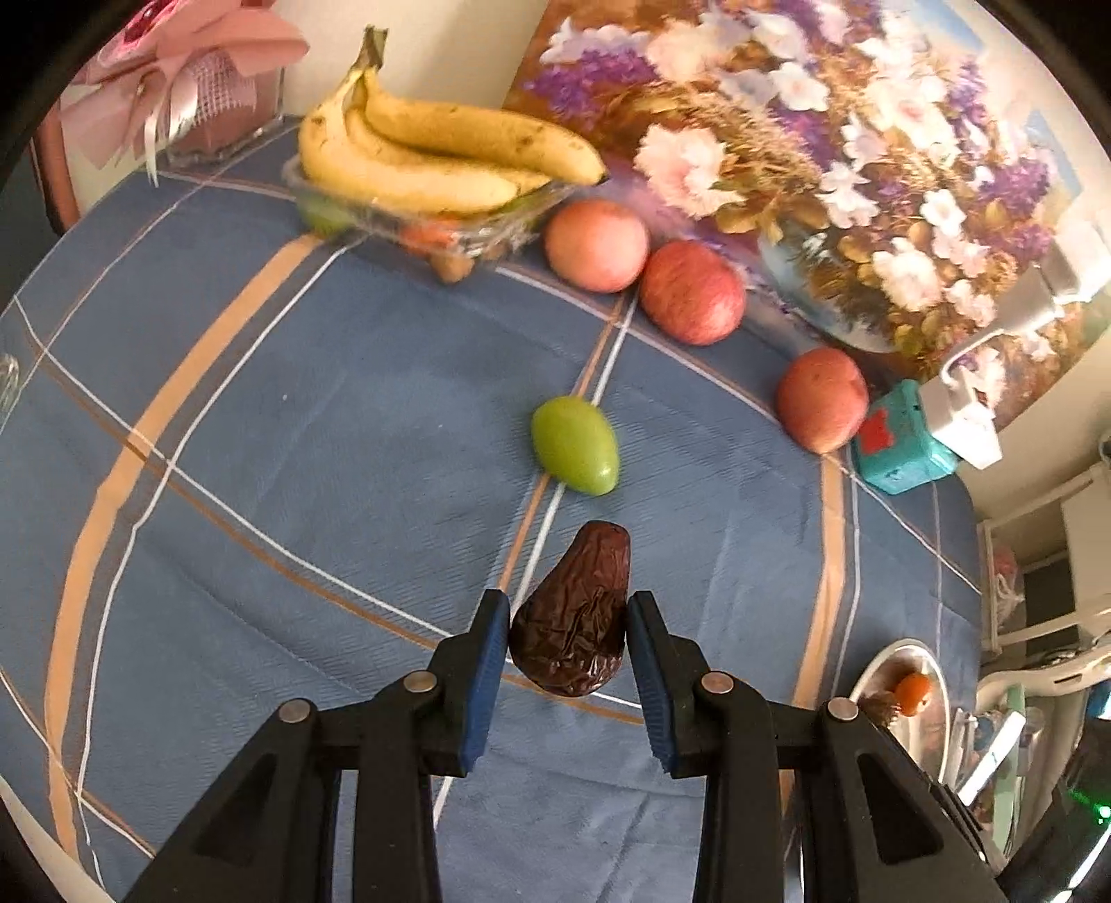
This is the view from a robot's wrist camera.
1. Is the green fruit at pixel [575, 444] skinnier than 3 cm?
A) Yes B) No
B
2. Compared with the wrinkled dark red date, is the green fruit at pixel [575, 444] down or up in the picture?
A) up B) down
A
3. The green fruit at pixel [575, 444] is fixed in place. Closer to the camera or farther from it: which way does the wrinkled dark red date have to go to reach it?
A) farther B) closer
A
